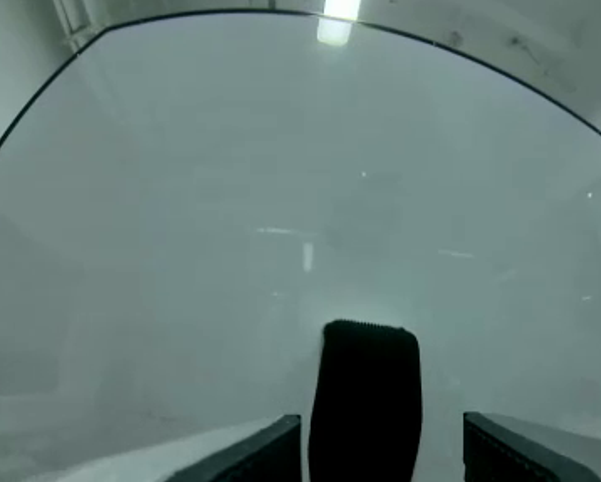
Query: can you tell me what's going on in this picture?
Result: a gripper's view of a black, rounded-corner block between its two fingers, in front of a big glossy grayish surface with light reflections on it.
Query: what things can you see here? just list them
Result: a black block-like object, dark gripper fingers, a shiny pale surface with a dark edge
Query: In this picture, how far from the camera is the point at column 274, row 405 in mm? Roughly is fine. Digits only.
Result: 128
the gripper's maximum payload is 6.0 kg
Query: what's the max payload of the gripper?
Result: the gripper's maximum payload is 6.0 kg.
Query: Which lies at the greater depth: the point at column 318, row 232 or the eraser at pixel column 365, row 420?
Result: point at column 318, row 232
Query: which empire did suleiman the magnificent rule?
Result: the ottoman empire
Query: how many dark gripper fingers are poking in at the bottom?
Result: two
Query: Which object has the greater depth, the point at column 522, row 178 or the point at column 344, row 222?
Result: point at column 522, row 178
